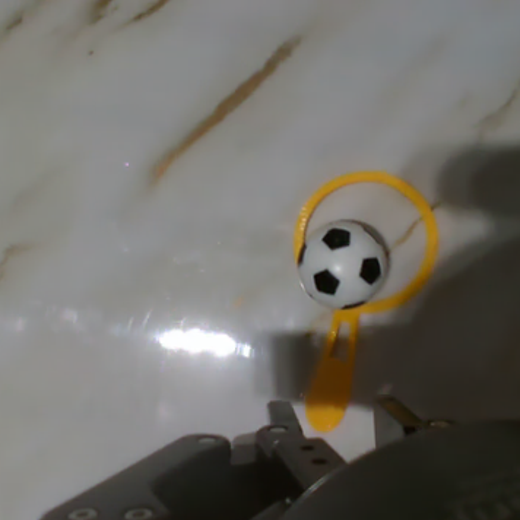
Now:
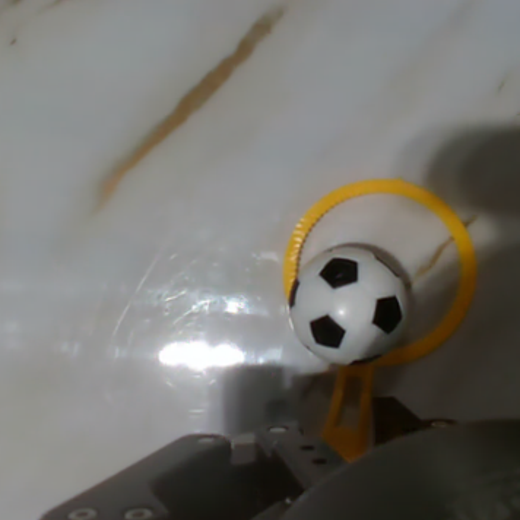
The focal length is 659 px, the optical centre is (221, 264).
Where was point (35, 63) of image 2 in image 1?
[106, 71]
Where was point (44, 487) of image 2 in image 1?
[102, 399]
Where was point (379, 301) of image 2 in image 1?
[364, 260]
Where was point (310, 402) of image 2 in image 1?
[309, 340]
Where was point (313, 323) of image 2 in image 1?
[316, 276]
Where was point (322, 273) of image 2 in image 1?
[323, 239]
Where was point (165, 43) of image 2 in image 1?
[208, 60]
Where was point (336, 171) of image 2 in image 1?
[337, 164]
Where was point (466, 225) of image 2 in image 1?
[432, 209]
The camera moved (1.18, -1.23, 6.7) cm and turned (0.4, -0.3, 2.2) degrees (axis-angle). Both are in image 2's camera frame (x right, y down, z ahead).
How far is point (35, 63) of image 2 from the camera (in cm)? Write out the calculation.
In image 1: (106, 71)
Lens distortion: small
With the camera's turn undone = (106, 71) rotated by (-0.4, 0.3, -2.2) degrees = (103, 81)
Parallax in x = 103 - 35 = 68 px
Pixels from centre = 103 - 221 = -118 px
Depth = (focal length * move right - pixels from centre * move ahead) / parallax = (659 * 1.18 - (-118) * 6.7) / 68 = (777.62 - (-790.6)) / 68 = 1568.22 / 68 = 23.1 cm
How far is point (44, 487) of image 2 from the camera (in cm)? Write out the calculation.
In image 1: (102, 399)
Lens distortion: small
With the camera's turn undone = (102, 399) rotated by (-0.4, 0.3, -2.2) degrees = (111, 408)
Parallax in y = 408 - 487 = -79 px
Pixels from centre = 408 - 264 = 144 px
Depth = (focal length * move down - pixels from centre * move ahead) / parallax = (659 * (-1.23) - 144 * 6.7) / (-79) = (-810.57 - 964.8) / (-79) = -1775.37 / (-79) = 22.5 cm
